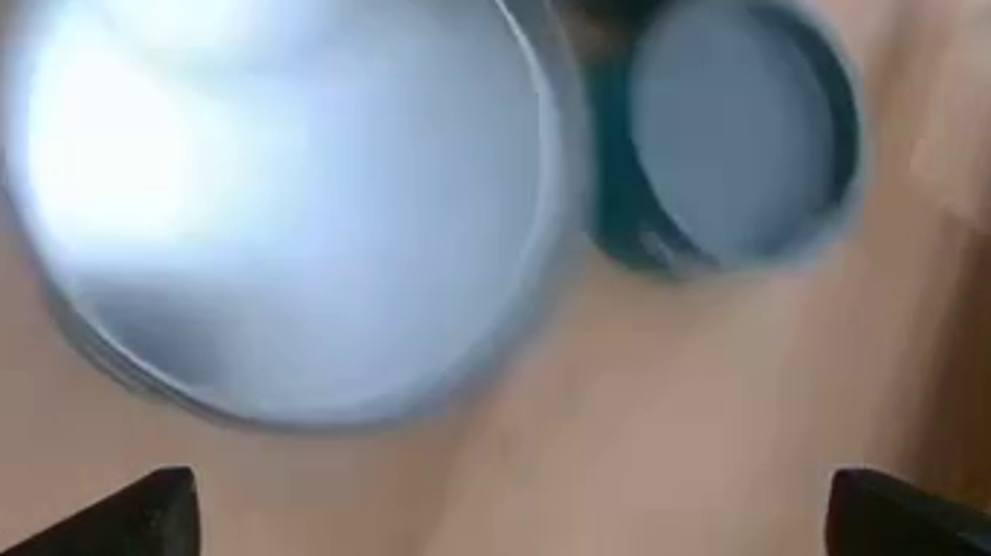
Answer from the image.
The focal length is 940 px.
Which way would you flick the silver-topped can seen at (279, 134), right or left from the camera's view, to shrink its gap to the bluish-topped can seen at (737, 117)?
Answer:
right
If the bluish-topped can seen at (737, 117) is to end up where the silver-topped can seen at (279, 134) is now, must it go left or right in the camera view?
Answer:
left
